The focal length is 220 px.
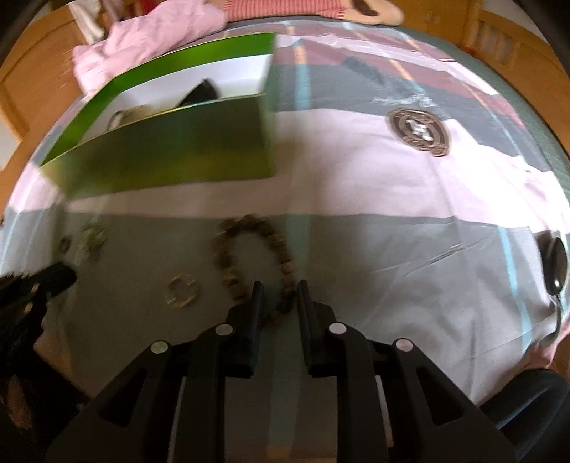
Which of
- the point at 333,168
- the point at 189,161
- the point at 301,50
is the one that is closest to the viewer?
the point at 189,161

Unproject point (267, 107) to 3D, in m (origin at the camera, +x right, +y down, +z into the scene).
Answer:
(-0.009, -0.078, 0.122)

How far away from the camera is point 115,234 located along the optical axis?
0.508ft

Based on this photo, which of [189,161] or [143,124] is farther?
[189,161]

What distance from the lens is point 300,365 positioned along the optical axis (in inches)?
4.22

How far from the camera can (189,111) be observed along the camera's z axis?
108 mm

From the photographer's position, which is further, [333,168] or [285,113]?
[285,113]

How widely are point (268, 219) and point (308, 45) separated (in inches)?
15.27

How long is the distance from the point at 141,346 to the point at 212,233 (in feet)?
0.320

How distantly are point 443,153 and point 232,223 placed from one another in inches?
8.69

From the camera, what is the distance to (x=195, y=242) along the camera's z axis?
14.7 cm

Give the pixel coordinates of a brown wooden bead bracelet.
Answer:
[253,256]

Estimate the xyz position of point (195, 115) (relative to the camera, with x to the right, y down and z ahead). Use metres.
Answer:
(-0.052, -0.070, 0.112)

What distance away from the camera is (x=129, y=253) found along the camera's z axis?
14.6 cm

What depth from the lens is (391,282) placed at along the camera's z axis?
125mm

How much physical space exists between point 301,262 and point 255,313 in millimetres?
54

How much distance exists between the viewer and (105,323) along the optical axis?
0.391 ft

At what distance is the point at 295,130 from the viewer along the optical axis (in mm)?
192
